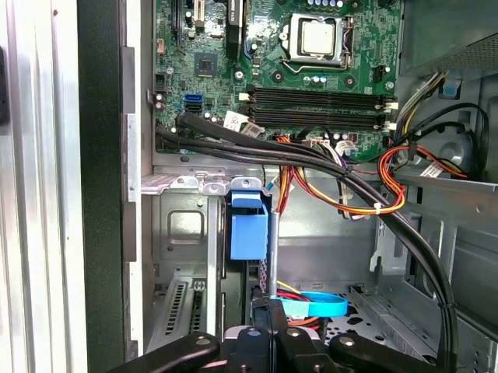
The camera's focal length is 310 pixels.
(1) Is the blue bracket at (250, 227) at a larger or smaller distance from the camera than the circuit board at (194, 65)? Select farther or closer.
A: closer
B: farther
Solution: A
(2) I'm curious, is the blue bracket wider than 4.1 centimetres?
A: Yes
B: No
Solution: B
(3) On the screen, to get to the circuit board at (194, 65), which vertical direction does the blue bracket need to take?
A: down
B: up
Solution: B
